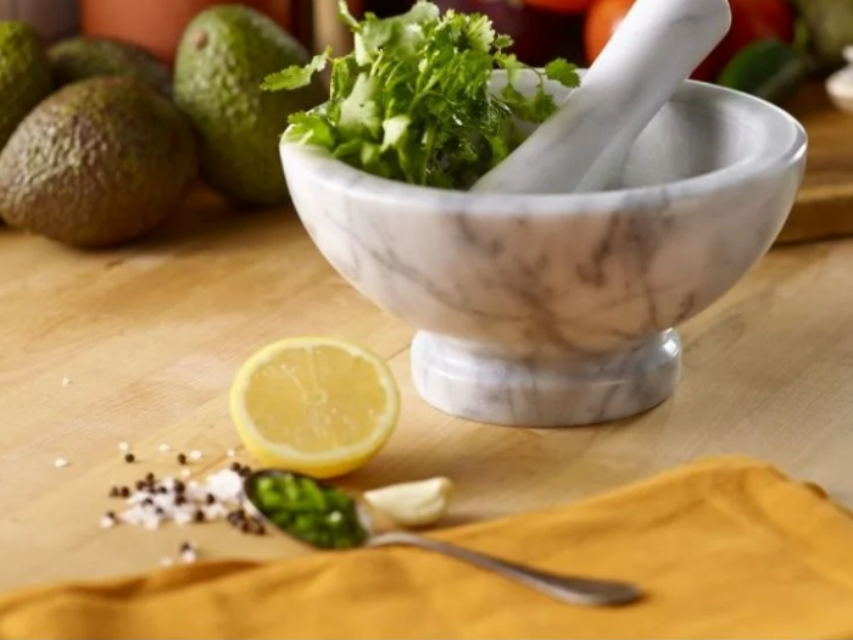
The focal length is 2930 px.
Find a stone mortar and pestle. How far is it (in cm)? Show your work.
Position in the image: (573, 228)
Opposite edges: (412, 341), (774, 107)
Size in the image = √((774 − 412)² + (341 − 107)²) = 431 px
Actual size ≈ 16.3 cm
Depth = focal length × actual size / size in the image = 2930 × 16.3 / 431 = 110.8 cm
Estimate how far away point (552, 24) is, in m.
1.546
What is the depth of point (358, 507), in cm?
105.3
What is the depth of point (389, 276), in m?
1.094
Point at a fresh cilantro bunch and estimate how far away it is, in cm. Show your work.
Position in the image: (423, 98)
Opposite edges: (265, 88), (579, 83)
Size in the image = √((579 − 265)² + (88 − 83)²) = 314 px
Actual size ≈ 12.0 cm
Depth = focal length × actual size / size in the image = 2930 × 12.0 / 314 = 112.0 cm
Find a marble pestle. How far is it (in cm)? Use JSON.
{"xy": [619, 89], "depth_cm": 114.4}
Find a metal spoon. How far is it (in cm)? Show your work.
Position in the image: (469, 556)
Opposite edges: (243, 490), (634, 600)
Size in the image = √((634 − 243)² + (600 − 490)²) = 406 px
Actual size ≈ 13.9 cm
Depth = focal length × actual size / size in the image = 2930 × 13.9 / 406 = 100.3 cm
